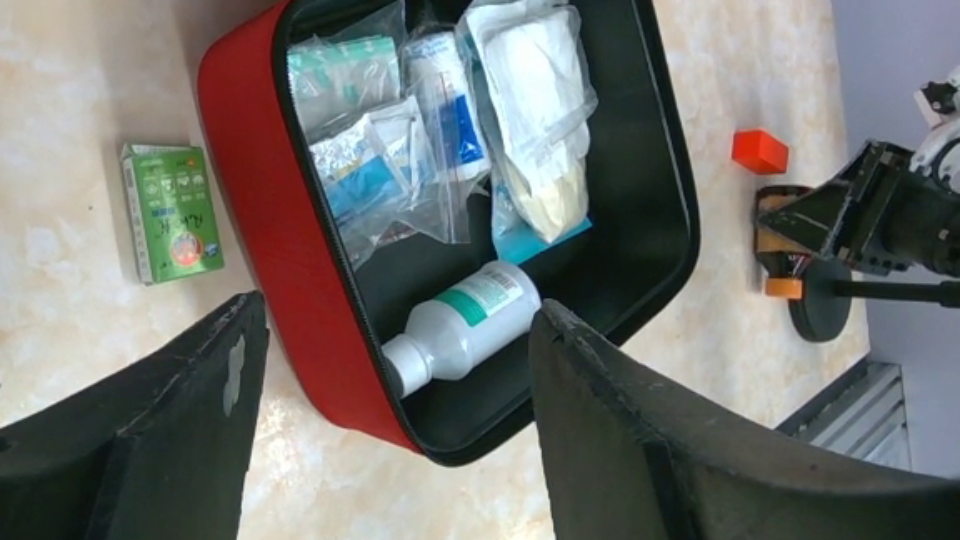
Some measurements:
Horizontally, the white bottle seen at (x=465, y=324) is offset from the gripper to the right.
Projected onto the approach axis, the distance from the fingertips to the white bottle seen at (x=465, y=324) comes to 125 millimeters.
